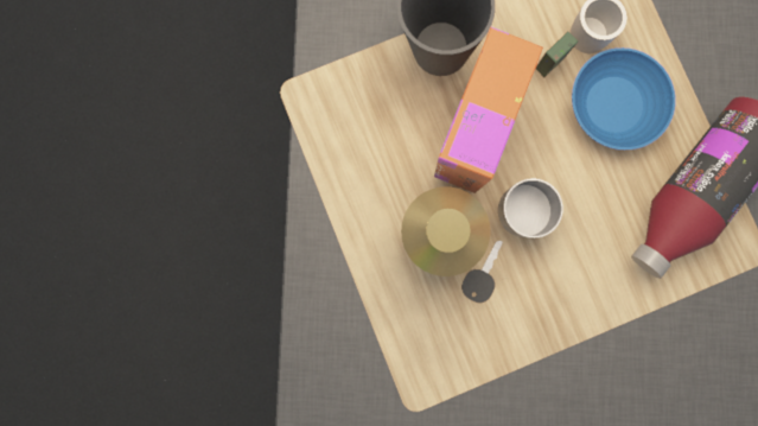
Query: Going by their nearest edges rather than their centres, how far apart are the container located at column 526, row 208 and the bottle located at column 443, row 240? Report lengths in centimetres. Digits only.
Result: 1.9
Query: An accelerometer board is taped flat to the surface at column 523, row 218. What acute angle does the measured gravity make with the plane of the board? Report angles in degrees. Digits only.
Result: 90
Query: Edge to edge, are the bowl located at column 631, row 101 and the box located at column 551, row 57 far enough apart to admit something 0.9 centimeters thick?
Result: yes
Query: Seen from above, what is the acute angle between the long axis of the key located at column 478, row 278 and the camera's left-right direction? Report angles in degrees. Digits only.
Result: 62
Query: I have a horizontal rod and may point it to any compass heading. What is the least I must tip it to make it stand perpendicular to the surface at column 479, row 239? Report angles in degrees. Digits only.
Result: 37
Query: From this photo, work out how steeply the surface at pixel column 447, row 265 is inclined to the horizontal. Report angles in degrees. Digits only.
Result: 52
